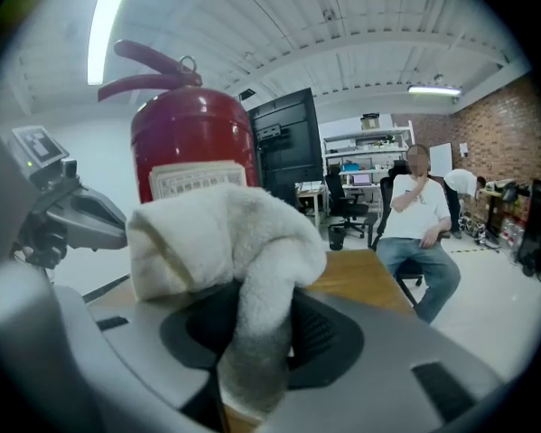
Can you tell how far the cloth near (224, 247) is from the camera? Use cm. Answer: Roughly 8.6 centimetres.
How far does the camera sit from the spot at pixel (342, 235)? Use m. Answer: 1.684 metres.
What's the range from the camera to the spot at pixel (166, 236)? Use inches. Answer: Its depth is about 2.5 inches.
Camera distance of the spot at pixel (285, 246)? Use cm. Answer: Somewhere near 8.8 centimetres.
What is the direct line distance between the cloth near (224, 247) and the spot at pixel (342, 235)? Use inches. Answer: Estimated: 74.4 inches.
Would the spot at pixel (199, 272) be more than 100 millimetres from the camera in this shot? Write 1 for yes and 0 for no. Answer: 0
